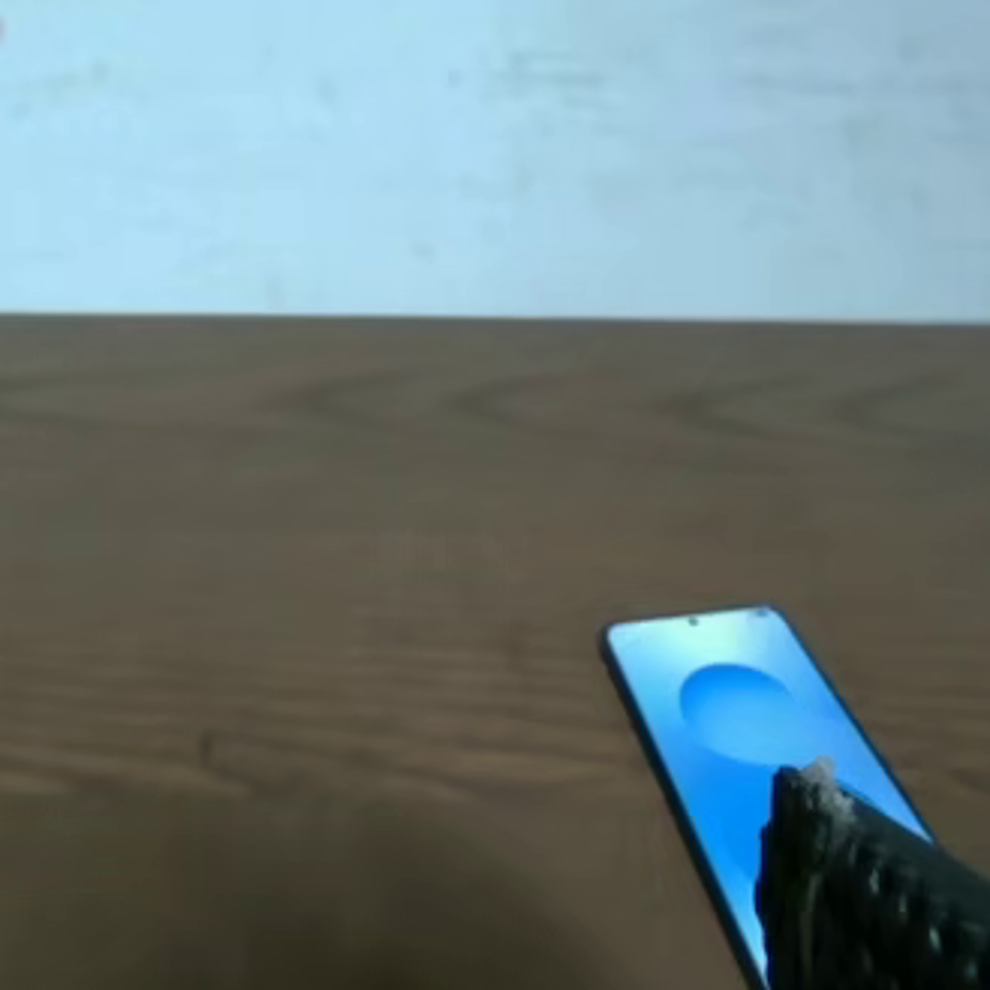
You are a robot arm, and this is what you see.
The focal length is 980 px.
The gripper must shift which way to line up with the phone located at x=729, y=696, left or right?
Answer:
right
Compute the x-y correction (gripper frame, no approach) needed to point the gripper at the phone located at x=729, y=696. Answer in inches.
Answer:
5.2 in to the right, then 5.8 in down
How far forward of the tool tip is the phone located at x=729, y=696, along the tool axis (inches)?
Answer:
roughly 8.4 in
